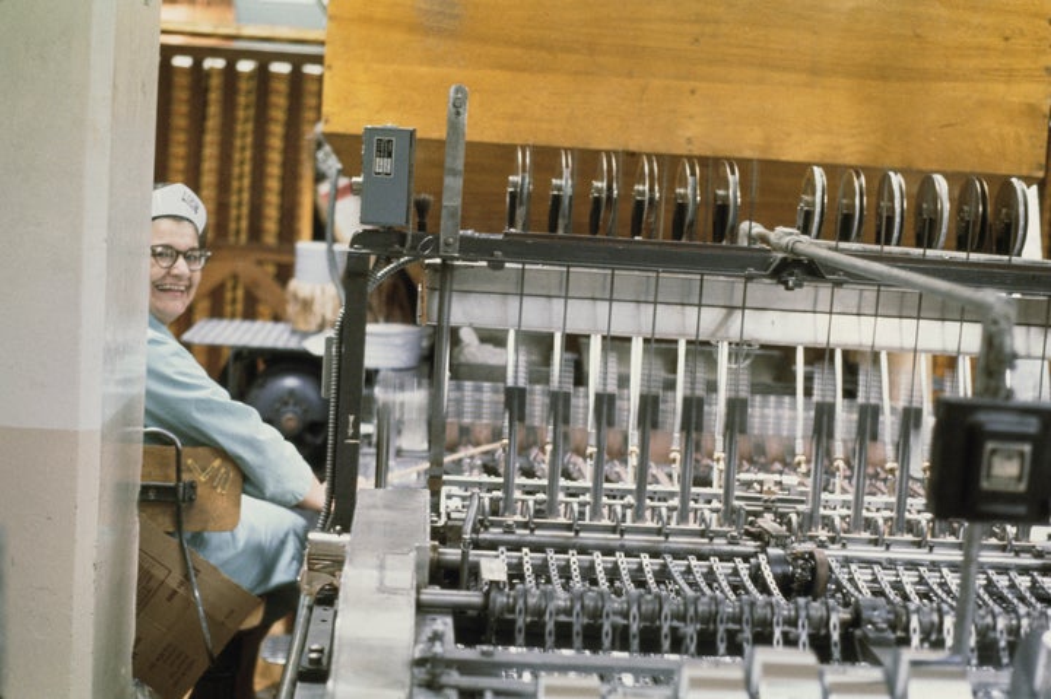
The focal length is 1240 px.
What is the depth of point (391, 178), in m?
2.488
